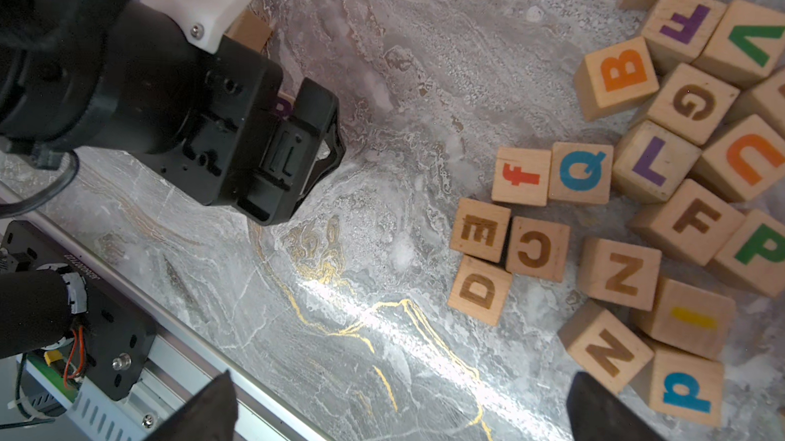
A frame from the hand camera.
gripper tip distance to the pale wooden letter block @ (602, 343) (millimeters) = 135
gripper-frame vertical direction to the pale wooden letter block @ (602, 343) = down
